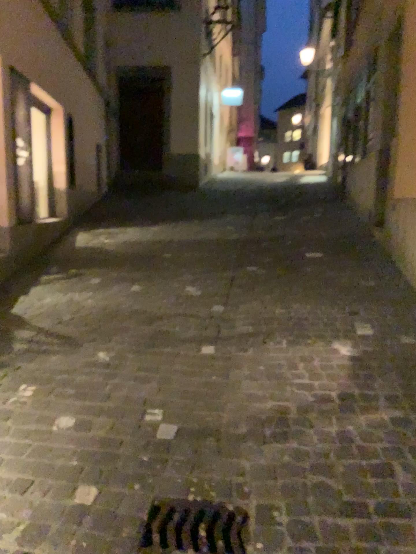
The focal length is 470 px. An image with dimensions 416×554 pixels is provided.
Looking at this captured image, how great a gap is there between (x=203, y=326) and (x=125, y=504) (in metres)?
1.67

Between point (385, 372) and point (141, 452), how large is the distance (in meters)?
1.43

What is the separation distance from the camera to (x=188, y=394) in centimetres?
246

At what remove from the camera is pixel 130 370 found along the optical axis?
268 cm

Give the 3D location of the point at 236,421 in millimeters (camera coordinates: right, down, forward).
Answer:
(138, 720, 2215)

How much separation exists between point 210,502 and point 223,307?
1.98 metres

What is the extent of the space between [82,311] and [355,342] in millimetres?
1959

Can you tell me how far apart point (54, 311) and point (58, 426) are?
4.79 ft

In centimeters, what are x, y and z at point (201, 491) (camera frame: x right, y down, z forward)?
(-2, 86, 181)

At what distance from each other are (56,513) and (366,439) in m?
1.30

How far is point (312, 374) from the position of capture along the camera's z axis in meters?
2.61

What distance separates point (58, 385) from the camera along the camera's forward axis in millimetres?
2494

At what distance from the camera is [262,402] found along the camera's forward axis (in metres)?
2.36

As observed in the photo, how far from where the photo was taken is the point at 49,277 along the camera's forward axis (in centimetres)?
427

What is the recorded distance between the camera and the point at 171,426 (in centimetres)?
219

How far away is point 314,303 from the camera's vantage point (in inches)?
146

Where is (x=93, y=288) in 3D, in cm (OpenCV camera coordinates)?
(-99, 15, 402)

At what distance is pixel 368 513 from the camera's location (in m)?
1.64
